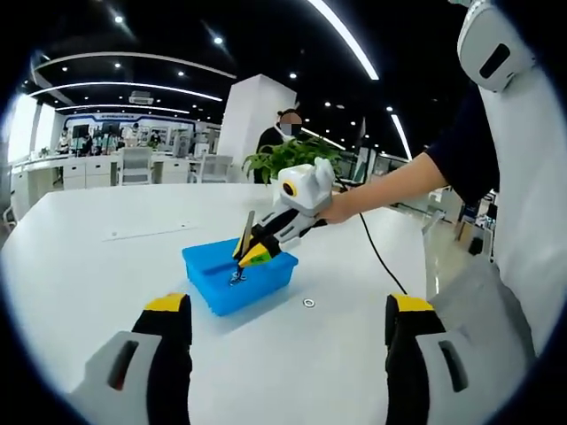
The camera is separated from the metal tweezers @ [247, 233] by 28 centimeters.
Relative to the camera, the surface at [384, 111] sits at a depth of 348 centimeters.
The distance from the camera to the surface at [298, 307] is 27 centimeters.
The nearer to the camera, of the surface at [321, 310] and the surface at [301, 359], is the surface at [301, 359].
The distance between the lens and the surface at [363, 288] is 35 centimeters.
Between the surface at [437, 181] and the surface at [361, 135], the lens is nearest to the surface at [437, 181].
